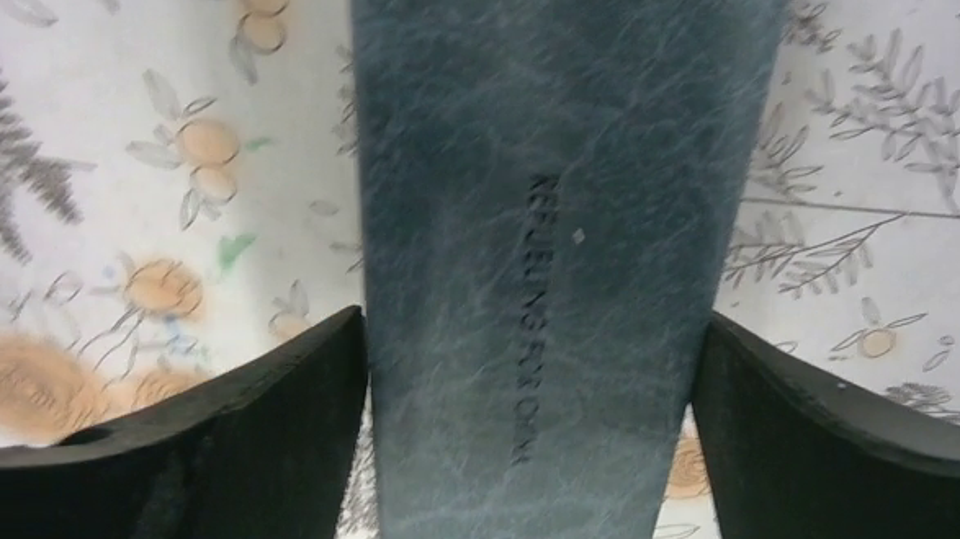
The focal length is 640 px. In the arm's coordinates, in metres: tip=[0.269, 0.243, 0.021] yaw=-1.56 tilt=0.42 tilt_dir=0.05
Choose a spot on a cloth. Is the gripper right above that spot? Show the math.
Cloth: pixel (180, 219)
Spot straight below the gripper: (522, 325)
Gap right in the image ≈ -0.081 m
Gap up in the image ≈ 0.023 m
Image right, in the arm's axes = (cos(yaw), sin(yaw)) = (cos(-1.56), sin(-1.56)) = (0.011, -1.000)
Image up, in the arm's axes = (-sin(yaw), cos(yaw)) = (1.000, 0.011)
Move = gap right × image right + gap up × image up = -0.081 × (0.011, -1.000) + 0.023 × (1.000, 0.011) = (0.022, 0.081) m
New position = tip + move = (0.269, 0.243) + (0.022, 0.081) = (0.291, 0.324) m
Distance to move = √(0.022² + 0.081²) = 0.084 m
Lined up (within 0.02 m)? 0.084 ≥ 0.02, so no
